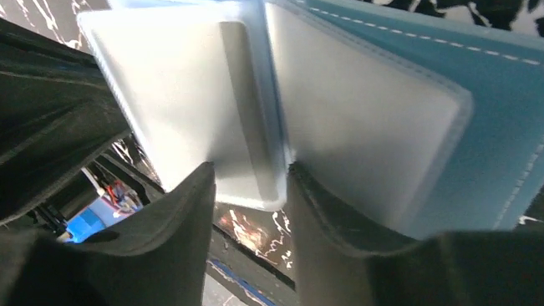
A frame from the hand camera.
Prompt: The blue card holder at (510, 93) sits on which side of the fingers, left or right?
Response: right

